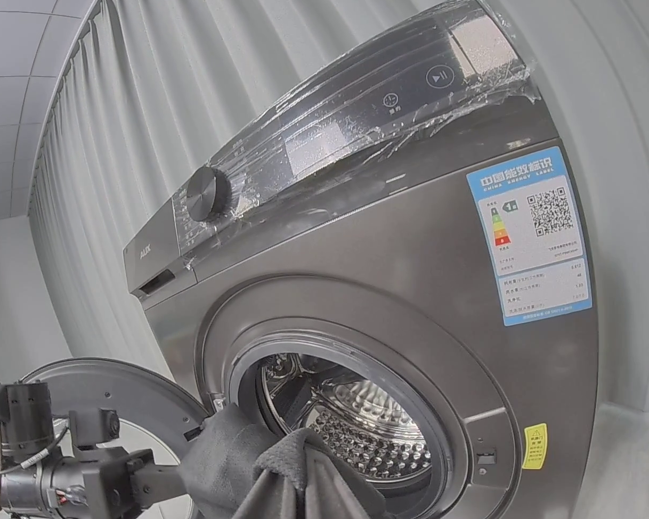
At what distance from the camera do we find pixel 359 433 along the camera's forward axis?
1.717 feet

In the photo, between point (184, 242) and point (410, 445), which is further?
point (410, 445)

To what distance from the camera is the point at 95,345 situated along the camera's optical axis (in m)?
2.053

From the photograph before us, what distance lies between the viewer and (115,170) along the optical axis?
1.263 metres

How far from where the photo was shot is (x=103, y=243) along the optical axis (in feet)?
4.899

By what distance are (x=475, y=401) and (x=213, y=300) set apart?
31.0 cm

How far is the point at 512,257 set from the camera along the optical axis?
176 mm

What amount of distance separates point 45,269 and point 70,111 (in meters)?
2.527

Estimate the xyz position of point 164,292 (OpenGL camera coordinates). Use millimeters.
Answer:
(-246, -45, -383)

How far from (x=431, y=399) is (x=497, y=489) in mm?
134

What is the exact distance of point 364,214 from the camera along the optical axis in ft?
0.720

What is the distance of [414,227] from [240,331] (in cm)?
24.8

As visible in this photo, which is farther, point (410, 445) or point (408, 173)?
point (410, 445)

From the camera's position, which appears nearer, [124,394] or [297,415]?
[124,394]

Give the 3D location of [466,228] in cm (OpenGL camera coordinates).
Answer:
(10.0, 2.4, -18.8)

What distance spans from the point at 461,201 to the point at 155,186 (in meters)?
1.306

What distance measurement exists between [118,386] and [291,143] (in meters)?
0.410

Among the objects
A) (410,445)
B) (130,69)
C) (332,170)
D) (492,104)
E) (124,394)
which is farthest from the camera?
(130,69)

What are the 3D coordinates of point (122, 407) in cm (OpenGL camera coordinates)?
(-30.7, -21.8, -31.4)

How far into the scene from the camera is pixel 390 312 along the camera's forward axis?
0.233 metres

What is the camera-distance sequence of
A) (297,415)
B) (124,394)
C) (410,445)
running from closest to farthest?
(124,394)
(410,445)
(297,415)

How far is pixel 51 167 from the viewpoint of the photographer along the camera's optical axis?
191.4 centimetres

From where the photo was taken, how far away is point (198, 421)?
1.186ft
